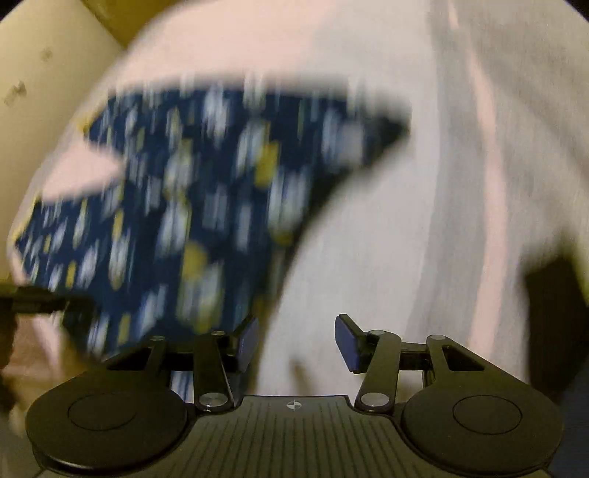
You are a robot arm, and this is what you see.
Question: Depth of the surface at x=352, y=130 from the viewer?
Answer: about 265 mm

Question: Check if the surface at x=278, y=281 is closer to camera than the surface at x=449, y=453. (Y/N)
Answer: N

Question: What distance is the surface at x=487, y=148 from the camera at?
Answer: about 204 mm

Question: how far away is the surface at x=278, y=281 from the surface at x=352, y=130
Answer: about 175 mm

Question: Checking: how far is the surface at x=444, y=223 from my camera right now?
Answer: about 202 mm

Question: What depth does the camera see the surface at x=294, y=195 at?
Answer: about 261 mm

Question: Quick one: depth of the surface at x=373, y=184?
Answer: about 236 mm

